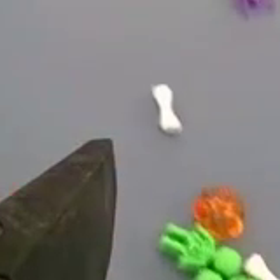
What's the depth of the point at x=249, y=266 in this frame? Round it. Approx. 0.25 m.
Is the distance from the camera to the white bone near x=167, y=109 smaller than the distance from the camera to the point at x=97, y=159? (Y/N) N.
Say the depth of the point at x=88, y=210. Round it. Approx. 0.08 m.
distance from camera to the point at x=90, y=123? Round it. Approx. 0.29 m.
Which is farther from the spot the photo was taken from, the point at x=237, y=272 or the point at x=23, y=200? The point at x=237, y=272.
